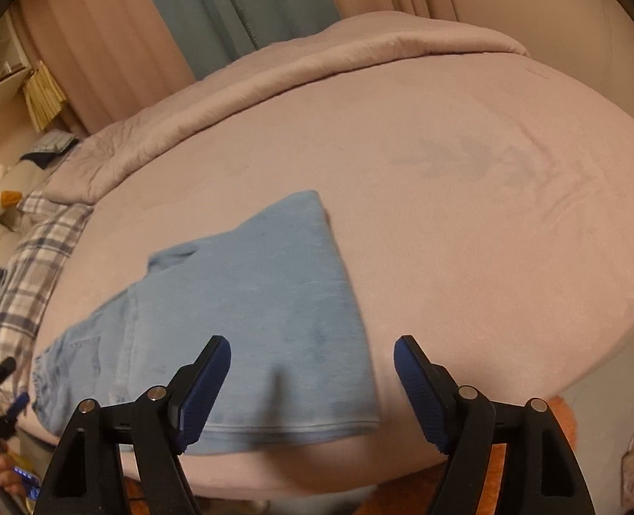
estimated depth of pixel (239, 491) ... 11.5cm
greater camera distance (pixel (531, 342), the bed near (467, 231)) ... the bed near (467, 231)
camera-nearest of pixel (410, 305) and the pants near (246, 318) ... pixel (410, 305)
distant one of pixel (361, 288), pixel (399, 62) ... pixel (399, 62)
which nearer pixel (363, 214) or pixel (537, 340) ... pixel (537, 340)
